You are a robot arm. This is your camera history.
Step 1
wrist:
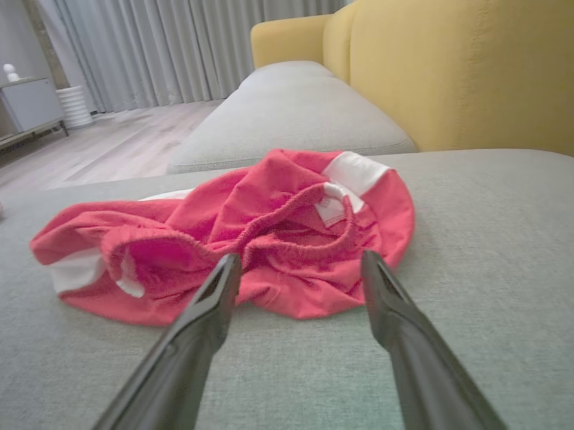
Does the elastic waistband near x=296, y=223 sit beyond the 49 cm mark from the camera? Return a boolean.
False
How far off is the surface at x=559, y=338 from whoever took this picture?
16.1 cm.
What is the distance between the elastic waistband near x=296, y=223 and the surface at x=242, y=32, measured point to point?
371.2 cm.
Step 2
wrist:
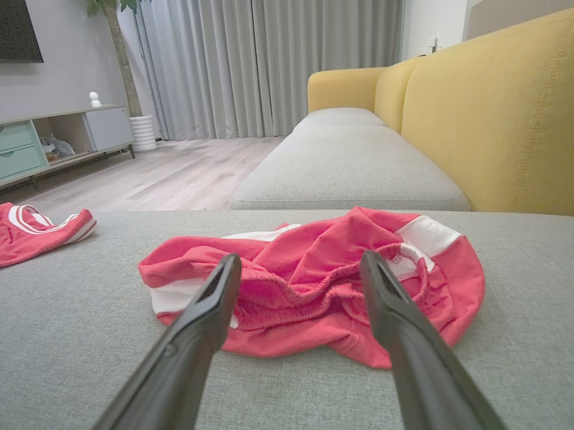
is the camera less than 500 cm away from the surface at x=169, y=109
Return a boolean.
True
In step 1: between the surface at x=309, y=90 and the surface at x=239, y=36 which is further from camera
The surface at x=239, y=36.
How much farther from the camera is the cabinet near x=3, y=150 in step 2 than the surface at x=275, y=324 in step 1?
168.0 cm.
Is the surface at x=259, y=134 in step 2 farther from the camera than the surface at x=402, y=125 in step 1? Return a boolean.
True
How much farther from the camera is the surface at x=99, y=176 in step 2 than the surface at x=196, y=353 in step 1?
242.7 cm.
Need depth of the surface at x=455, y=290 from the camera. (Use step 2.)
23.2 cm.
